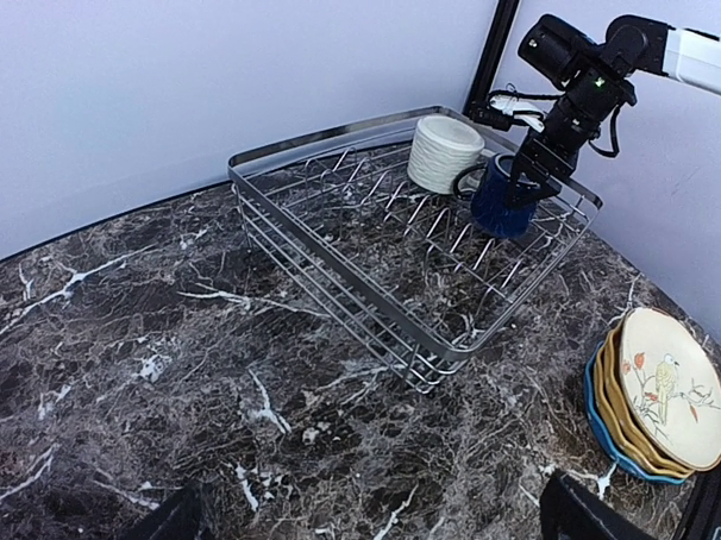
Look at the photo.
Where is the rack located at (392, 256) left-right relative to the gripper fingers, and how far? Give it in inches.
Something like 0.9 inches to the right.
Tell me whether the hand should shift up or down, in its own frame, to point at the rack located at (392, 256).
Shift down.
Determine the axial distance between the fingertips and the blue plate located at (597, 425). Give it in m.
0.206 meters forward.
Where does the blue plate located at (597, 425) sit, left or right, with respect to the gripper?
Right, as far as I can tell.
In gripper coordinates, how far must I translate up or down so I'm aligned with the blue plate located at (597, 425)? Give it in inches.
The gripper should go 7.3 inches down.
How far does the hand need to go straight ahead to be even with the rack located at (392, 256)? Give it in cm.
Still 41.2 centimeters.
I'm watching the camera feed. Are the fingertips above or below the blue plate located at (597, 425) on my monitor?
In the camera image, the fingertips are below the blue plate located at (597, 425).
